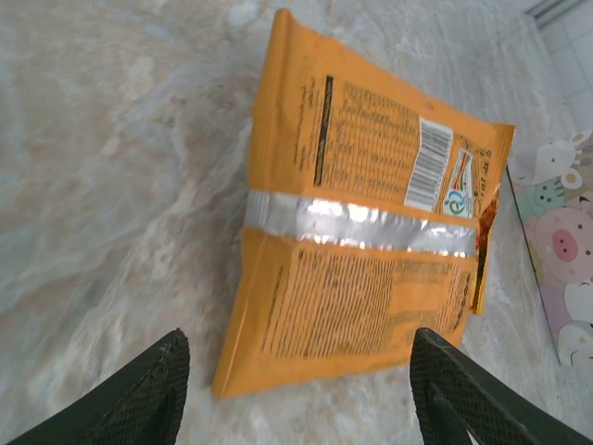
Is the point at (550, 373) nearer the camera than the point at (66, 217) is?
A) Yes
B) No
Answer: B) No
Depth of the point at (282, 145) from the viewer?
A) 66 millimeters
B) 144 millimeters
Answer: B) 144 millimeters
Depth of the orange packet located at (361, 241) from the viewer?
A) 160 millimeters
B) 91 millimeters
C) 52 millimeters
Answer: A) 160 millimeters
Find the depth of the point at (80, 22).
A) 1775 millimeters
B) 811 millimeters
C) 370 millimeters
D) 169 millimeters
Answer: D) 169 millimeters
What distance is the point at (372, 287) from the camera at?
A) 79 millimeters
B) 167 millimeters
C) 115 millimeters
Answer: B) 167 millimeters
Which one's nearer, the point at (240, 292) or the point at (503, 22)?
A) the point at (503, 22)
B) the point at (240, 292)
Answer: B) the point at (240, 292)
